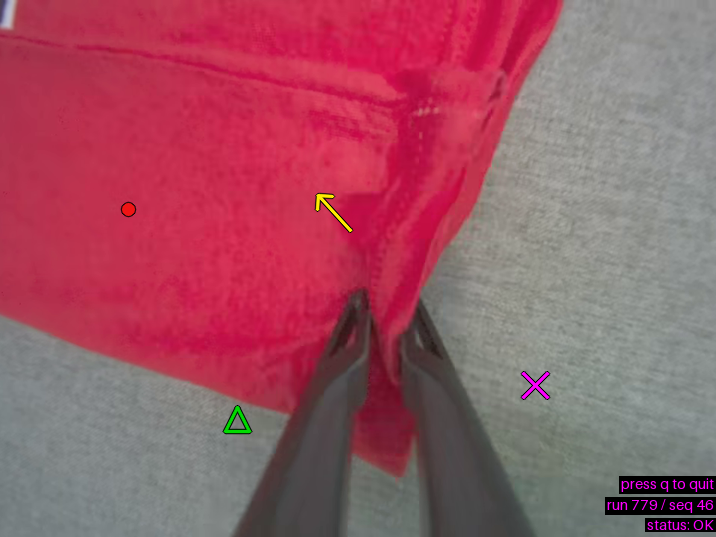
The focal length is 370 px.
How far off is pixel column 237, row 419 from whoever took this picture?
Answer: About 10.8 centimetres.
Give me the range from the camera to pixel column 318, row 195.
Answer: About 9.4 centimetres.
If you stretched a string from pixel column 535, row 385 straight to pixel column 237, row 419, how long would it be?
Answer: About 8.3 centimetres.
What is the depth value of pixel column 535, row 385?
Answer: About 9.2 centimetres.
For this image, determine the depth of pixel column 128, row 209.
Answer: About 10.4 centimetres.
